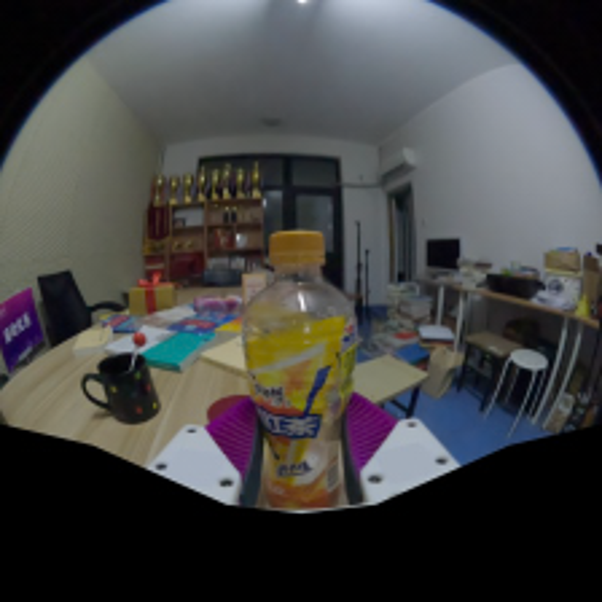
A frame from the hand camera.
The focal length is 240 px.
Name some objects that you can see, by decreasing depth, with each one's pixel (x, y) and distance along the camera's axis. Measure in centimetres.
white air conditioner: [404, 159], 258.2 cm
black office chair: [213, 278], 238.1 cm
black computer monitor: [442, 253], 231.9 cm
gold gift box: [165, 294], 81.7 cm
teal book: [176, 353], 44.4 cm
red lollipop: [138, 342], 29.7 cm
black mug: [133, 396], 22.2 cm

